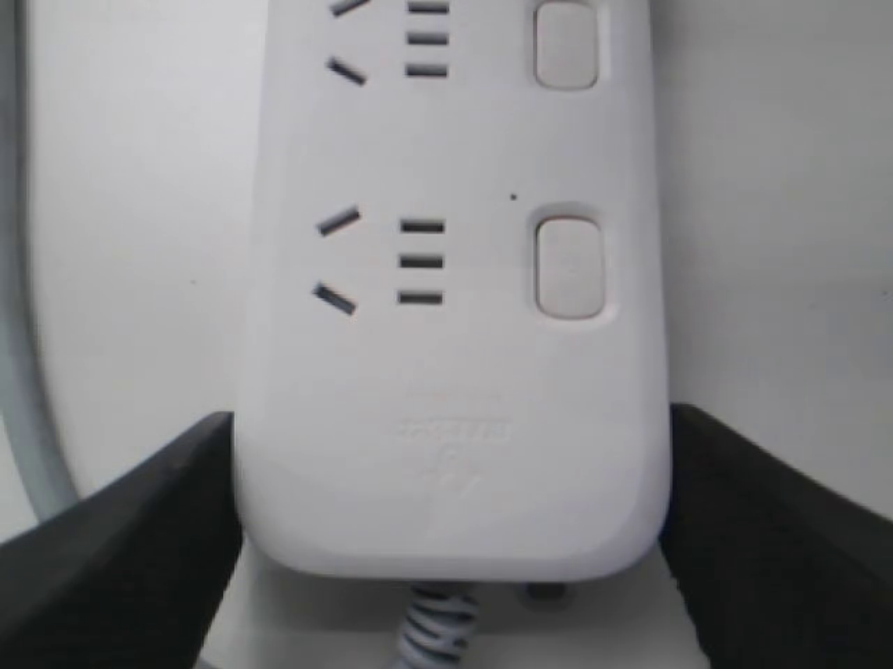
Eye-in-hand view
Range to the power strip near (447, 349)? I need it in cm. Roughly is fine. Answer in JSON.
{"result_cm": 11}
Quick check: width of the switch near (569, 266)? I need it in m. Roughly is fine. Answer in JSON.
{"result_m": 0.01}
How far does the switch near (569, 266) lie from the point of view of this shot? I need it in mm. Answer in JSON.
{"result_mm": 112}
